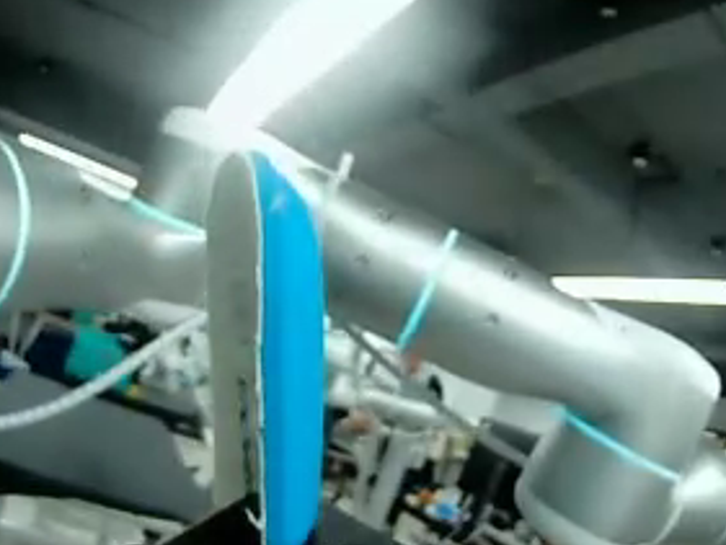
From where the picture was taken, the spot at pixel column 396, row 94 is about 3022 mm away.
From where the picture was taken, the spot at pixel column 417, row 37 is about 2547 mm away.
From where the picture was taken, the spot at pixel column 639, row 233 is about 3475 mm away.
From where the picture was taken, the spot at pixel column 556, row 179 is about 3262 mm away.
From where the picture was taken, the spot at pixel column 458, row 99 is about 2819 mm away.
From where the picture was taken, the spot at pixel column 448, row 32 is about 2446 mm away.
